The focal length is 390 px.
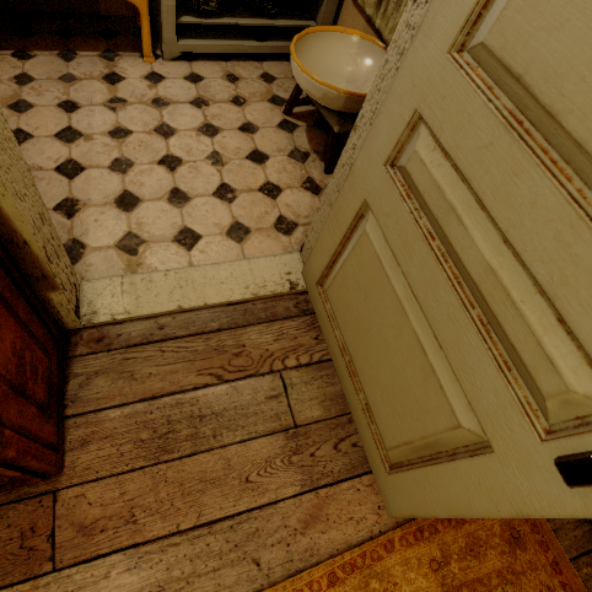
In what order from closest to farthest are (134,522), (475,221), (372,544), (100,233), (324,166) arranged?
(475,221) → (134,522) → (372,544) → (100,233) → (324,166)

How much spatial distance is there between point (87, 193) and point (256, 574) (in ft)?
6.22

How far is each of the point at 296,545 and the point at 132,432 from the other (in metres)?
0.74

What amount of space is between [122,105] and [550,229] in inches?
99.3

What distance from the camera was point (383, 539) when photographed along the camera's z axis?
1.61m

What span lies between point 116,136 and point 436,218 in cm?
203

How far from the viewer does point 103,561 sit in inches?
53.5

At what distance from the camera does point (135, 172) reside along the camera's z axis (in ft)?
7.04

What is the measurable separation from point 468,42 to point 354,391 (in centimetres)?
129

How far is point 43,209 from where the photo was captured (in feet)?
4.11

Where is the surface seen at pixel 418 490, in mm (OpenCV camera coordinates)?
(394, 634, 1408)

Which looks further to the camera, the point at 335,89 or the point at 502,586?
the point at 335,89

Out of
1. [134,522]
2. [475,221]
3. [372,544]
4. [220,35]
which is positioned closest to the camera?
[475,221]

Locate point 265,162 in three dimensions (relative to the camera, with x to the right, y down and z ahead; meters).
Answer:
(-0.20, -0.85, 2.42)

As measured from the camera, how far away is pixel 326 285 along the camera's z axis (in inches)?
72.0

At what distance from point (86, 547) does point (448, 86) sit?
179 cm

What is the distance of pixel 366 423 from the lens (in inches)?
65.7

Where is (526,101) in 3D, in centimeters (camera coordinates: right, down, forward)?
(46, -39, 80)

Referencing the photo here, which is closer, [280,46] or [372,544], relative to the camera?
[372,544]

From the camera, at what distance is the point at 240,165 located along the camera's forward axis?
236cm

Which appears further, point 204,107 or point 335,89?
point 204,107

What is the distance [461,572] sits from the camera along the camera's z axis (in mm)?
1628

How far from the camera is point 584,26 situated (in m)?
0.67
